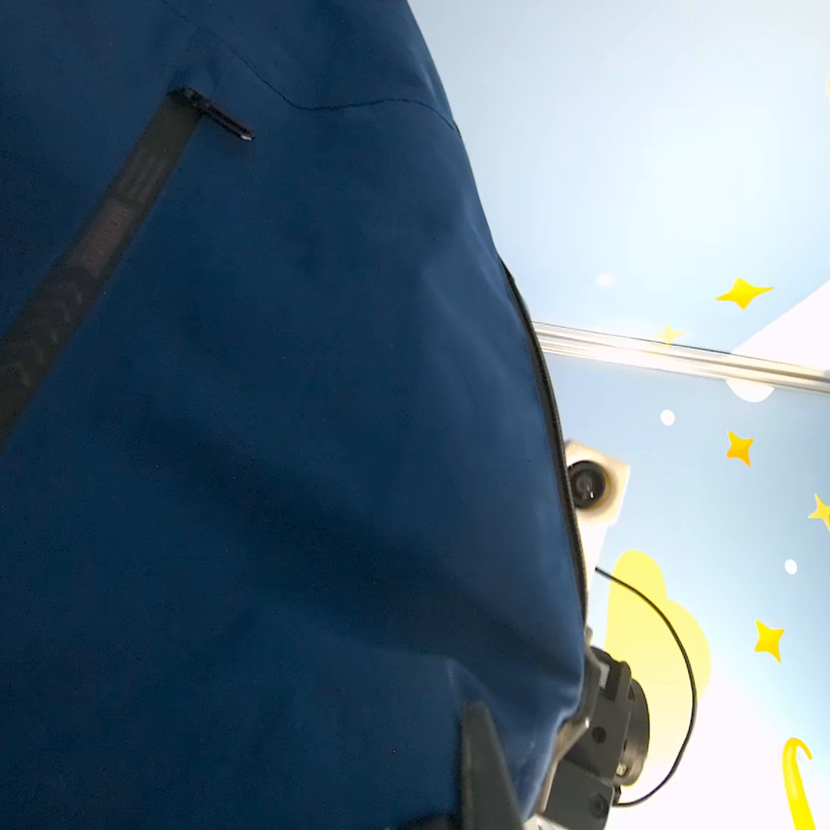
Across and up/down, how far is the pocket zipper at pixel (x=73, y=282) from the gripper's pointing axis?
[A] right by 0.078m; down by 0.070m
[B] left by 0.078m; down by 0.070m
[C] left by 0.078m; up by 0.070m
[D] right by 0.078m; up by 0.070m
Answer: C
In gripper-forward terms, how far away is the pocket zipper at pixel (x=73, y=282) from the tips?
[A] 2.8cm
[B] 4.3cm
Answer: B
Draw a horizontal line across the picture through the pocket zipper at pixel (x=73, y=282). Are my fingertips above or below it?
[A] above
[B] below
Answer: B
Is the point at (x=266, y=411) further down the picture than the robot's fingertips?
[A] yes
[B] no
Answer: B
